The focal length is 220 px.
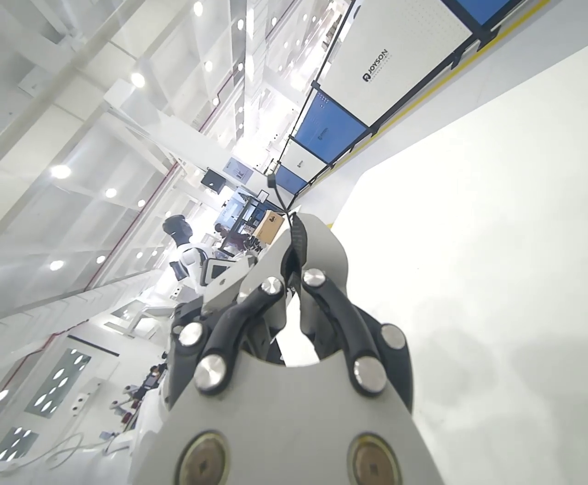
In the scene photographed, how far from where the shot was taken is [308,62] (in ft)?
16.366

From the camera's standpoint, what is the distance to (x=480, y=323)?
0.192 metres

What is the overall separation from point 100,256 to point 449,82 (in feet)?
24.490

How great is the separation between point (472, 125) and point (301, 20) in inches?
265.52

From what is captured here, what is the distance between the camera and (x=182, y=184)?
572.8 centimetres

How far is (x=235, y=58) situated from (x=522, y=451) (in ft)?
22.438

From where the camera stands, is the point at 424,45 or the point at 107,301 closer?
the point at 424,45

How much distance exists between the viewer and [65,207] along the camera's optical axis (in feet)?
12.751

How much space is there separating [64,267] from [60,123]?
3.011m

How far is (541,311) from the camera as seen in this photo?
0.161 meters

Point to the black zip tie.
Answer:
(278, 197)

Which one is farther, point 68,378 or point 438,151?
point 68,378

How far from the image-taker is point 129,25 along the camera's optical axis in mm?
3550

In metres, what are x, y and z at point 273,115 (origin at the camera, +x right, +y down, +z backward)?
(-0.642, -3.111, -5.522)

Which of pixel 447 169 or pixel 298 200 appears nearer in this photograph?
pixel 447 169

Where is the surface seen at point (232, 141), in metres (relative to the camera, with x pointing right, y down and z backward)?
(-1.809, -2.523, -5.740)

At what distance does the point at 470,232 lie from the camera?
0.247 m

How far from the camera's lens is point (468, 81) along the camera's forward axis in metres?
1.520
